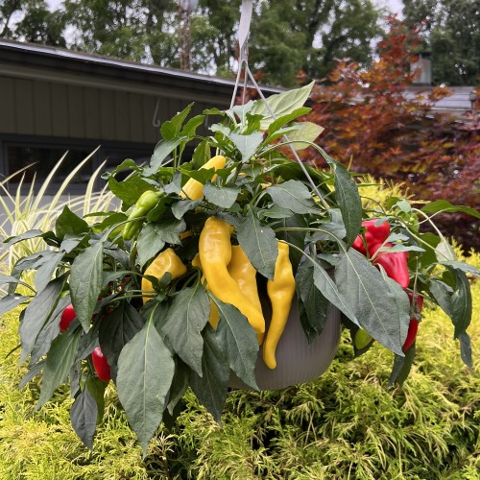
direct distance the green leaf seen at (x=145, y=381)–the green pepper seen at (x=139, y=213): 18.0 cm
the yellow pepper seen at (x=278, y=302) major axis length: 12.6 cm
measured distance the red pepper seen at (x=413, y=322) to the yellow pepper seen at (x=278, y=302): 18.5 cm
